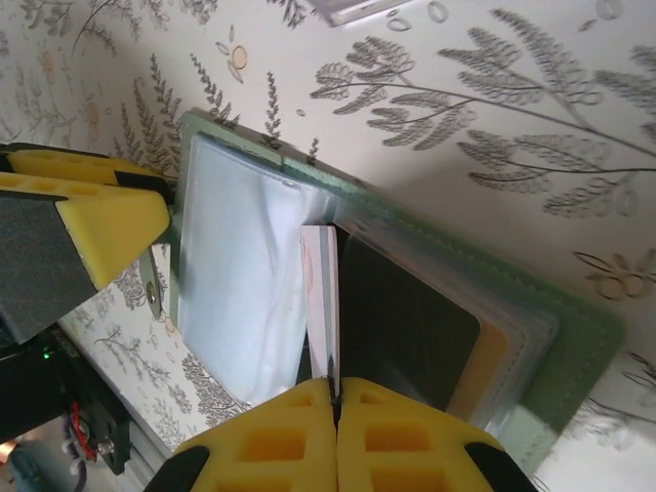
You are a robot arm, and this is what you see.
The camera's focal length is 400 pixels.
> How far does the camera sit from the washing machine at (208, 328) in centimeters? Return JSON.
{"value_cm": null}
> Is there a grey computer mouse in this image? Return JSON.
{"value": false}
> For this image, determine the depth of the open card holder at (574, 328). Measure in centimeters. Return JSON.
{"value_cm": 9.0}
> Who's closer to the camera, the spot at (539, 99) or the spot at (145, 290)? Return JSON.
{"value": "spot at (539, 99)"}
